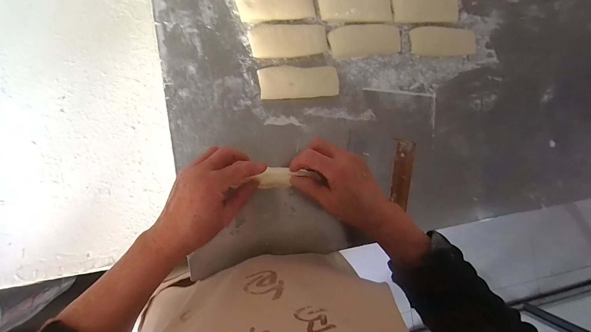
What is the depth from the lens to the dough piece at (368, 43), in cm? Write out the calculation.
Opposite edges: (329, 43), (400, 36)
Real size across the line of sight ≈ 11.9 cm
Size in the image = √((400 − 329)² + (43 − 36)²) = 71 px
Focal length ≈ 270 px
Depth = focal length × real size / size in the image = 270 × 11.9 / 71 = 45.3 cm
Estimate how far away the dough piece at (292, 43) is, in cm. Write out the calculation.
Opposite edges: (248, 40), (327, 40)
Real size across the line of sight ≈ 12.3 cm
Size in the image = 327 − 248 = 79 px
Depth = focal length × real size / size in the image = 270 × 12.3 / 79 = 42.0 cm
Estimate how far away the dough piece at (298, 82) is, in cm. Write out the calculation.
Opposite edges: (258, 83), (338, 79)
Real size across the line of sight ≈ 12.6 cm
Size in the image = √((338 − 258)² + (83 − 79)²) = 80 px
Depth = focal length × real size / size in the image = 270 × 12.6 / 80 = 42.5 cm
